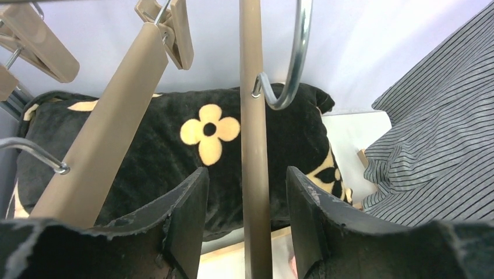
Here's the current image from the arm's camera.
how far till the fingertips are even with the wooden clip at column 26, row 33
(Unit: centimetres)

7.4 cm.

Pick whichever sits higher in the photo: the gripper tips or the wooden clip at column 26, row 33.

The wooden clip at column 26, row 33.

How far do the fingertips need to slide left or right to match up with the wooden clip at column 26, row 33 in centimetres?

Left 14.0 cm.

